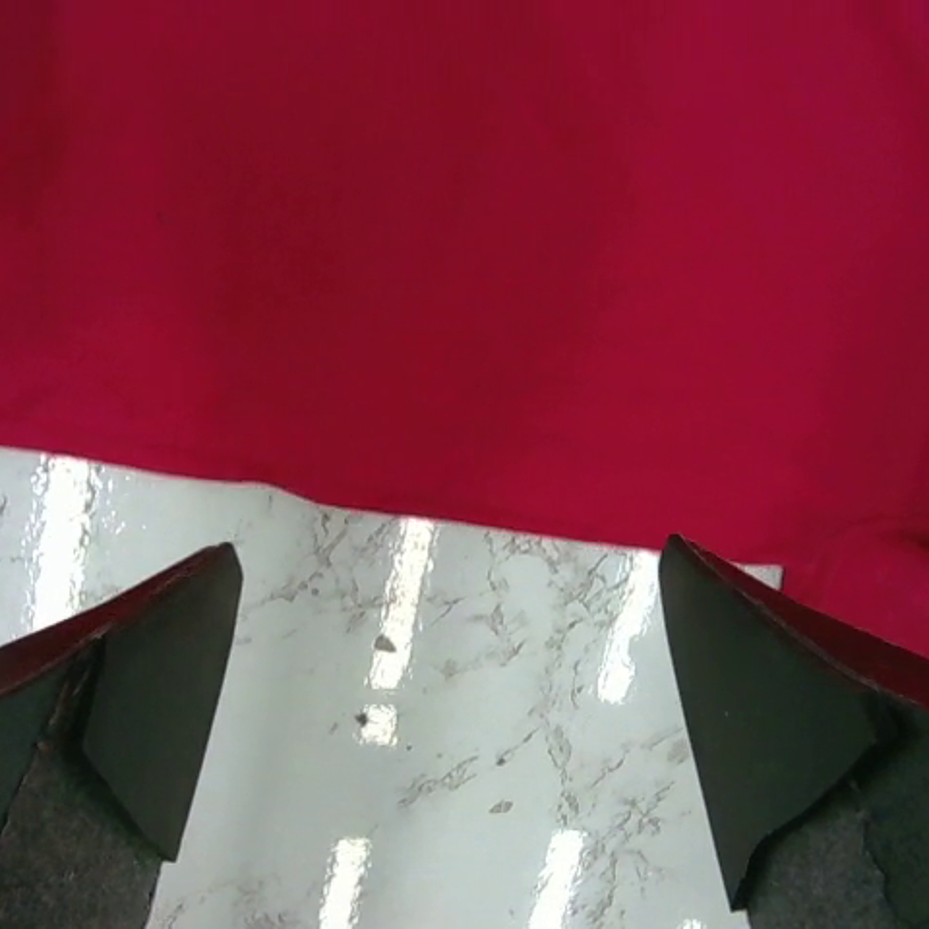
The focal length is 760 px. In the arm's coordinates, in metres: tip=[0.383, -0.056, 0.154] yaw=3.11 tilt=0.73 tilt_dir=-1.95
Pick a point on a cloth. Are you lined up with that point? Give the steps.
Cloth: at (629, 271)
Going straight down, the gripper lands at: (338, 447)
Gap right in the image ≈ 0.117 m
Gap up in the image ≈ 0.065 m
Image right, in the arm's axes = (cos(yaw), sin(yaw)) = (cos(3.11), sin(3.11)) = (-1.000, 0.032)
Image up, in the arm's axes = (-sin(yaw), cos(yaw)) = (-0.032, -1.000)
Move = gap right × image right + gap up × image up = 0.117 × (-1.000, 0.032) + 0.065 × (-0.032, -1.000) = (-0.119, -0.061) m
Target = tip + move = (0.383, -0.056) + (-0.119, -0.061) = (0.264, -0.117) m
Distance to move = √((-0.119)² + (-0.061)²) = 0.134 m
Lined up (within 0.02 m)? 0.134 ≥ 0.02, so no
